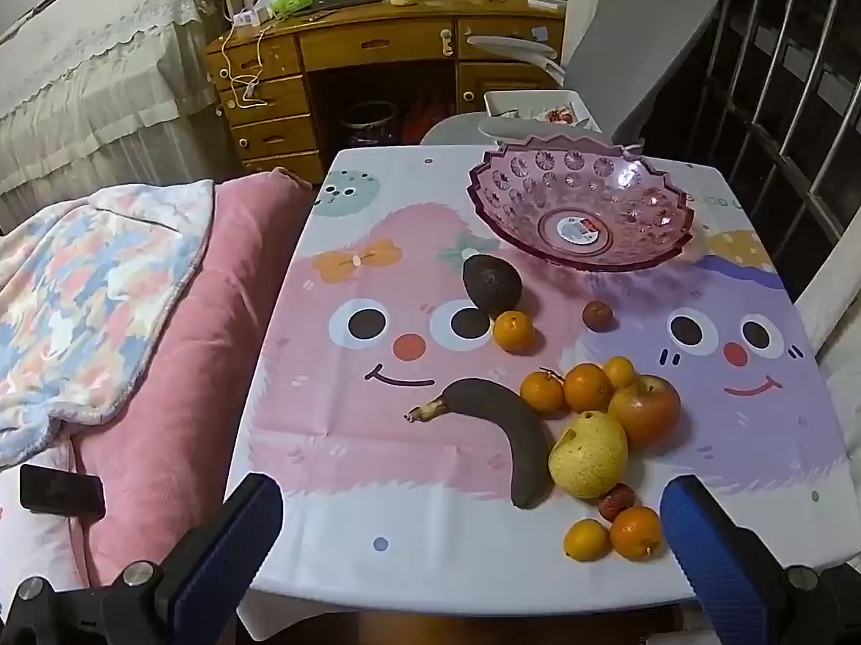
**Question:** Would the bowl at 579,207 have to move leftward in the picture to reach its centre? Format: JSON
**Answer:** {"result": "yes"}

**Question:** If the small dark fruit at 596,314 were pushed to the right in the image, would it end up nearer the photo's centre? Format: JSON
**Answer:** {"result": "no"}

